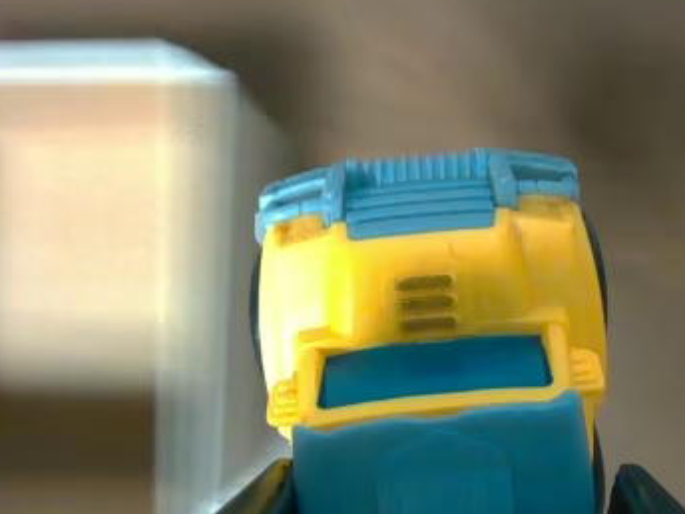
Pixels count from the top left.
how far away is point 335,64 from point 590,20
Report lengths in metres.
0.144 m
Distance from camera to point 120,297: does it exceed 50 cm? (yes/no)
no
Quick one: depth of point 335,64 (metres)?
0.369 m
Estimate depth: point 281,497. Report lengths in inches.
3.5 in
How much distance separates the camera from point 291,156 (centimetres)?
36.8 cm
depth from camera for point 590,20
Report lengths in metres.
0.344 m
